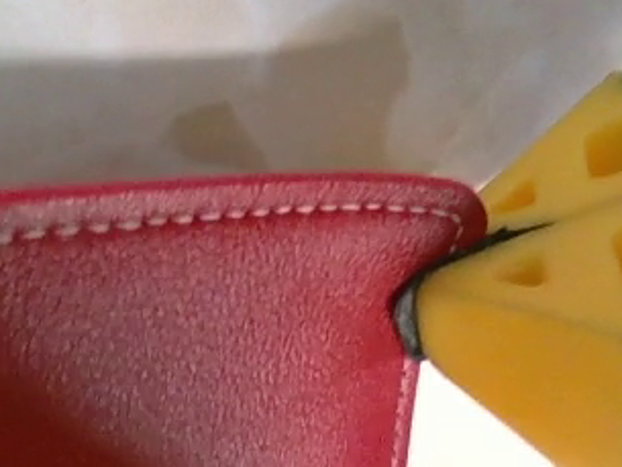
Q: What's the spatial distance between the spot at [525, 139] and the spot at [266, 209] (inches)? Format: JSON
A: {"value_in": 2.9}
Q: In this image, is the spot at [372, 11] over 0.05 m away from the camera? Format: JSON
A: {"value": true}
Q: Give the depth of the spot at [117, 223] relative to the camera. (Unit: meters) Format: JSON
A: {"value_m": 0.071}
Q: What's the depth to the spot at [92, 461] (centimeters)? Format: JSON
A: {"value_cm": 7.3}
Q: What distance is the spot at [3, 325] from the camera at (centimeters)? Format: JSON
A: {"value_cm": 6.5}
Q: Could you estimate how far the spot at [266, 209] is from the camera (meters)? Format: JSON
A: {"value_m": 0.081}
